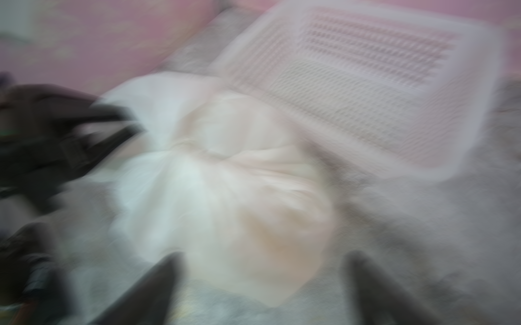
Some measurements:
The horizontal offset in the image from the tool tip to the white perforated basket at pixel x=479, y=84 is 10.3 in to the right.
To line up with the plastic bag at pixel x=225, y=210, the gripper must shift left.
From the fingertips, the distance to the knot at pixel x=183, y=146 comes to 5.0 in.
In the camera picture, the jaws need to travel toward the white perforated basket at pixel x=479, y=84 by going up.
